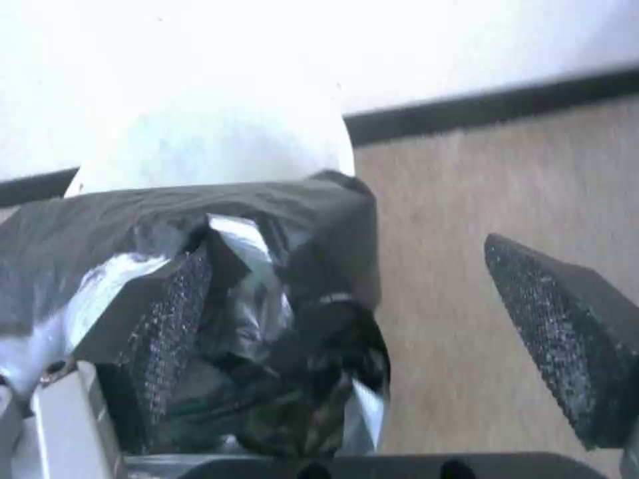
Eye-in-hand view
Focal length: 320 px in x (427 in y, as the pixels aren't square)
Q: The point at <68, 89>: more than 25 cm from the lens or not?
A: yep
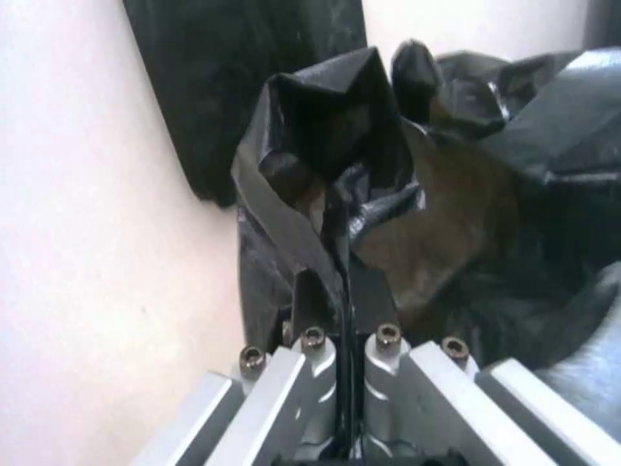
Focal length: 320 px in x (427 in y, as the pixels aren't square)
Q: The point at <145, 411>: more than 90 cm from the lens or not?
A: nope
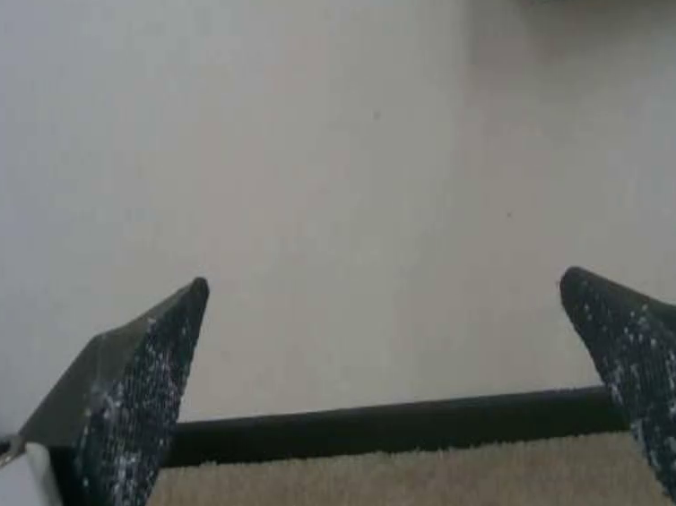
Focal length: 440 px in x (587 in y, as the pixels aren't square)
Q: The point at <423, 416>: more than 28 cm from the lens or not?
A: yep
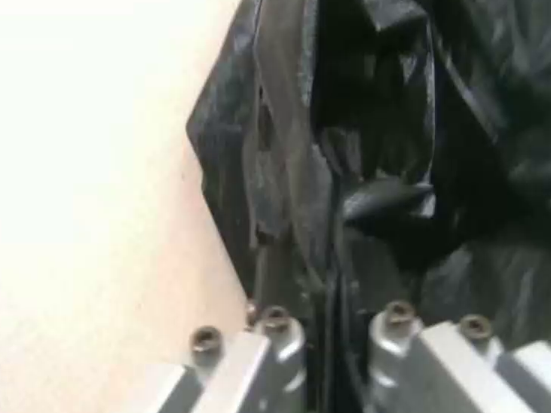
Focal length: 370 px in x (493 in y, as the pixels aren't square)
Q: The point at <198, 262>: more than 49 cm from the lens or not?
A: nope
